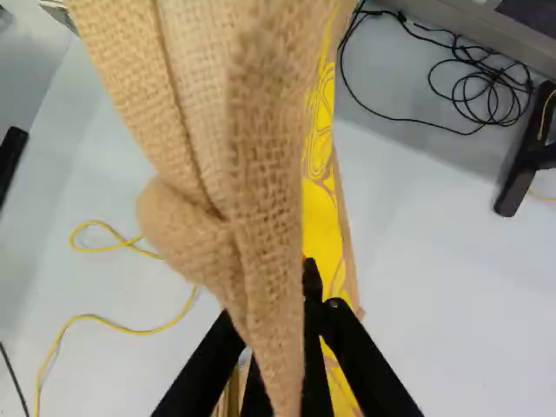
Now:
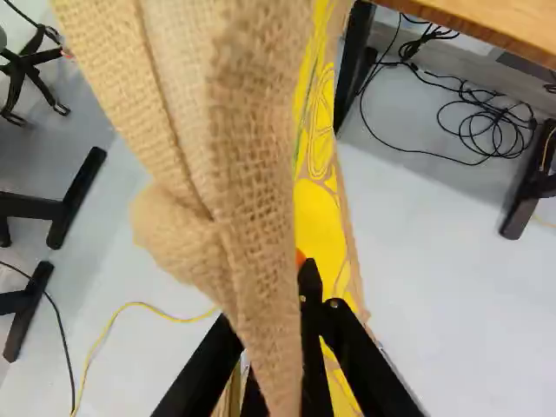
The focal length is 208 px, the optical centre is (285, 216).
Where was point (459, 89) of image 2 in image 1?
[452, 46]
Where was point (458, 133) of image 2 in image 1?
[451, 97]
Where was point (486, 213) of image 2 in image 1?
[480, 189]
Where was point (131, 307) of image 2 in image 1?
[79, 321]
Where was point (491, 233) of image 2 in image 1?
[486, 211]
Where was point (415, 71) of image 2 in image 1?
[403, 23]
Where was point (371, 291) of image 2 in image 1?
[358, 282]
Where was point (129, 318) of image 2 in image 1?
[79, 334]
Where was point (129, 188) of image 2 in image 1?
[59, 178]
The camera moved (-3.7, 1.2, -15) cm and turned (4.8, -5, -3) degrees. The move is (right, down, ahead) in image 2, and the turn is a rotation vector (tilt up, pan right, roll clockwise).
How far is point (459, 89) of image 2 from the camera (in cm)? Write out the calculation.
Match in image 1: (452, 46)
Lens distortion: too large to triangulate
Estimated depth ≈ 94.2 cm
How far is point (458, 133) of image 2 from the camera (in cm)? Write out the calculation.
Match in image 1: (451, 97)
Lens distortion: small
With the camera's turn undone = (451, 97) rotated by (-4.8, 5, 3) degrees = (481, 120)
Disparity in x = 481 - 458 = 23 px
Pixels from centre = 481 - 285 = 196 px
Depth = (focal length * move right - pixels from centre * move ahead) / disparity = (208 * (-3.7) - 196 * (-15)) / 23 = (-769.6 - (-2940)) / 23 = 2170.4 / 23 = 94.4 cm
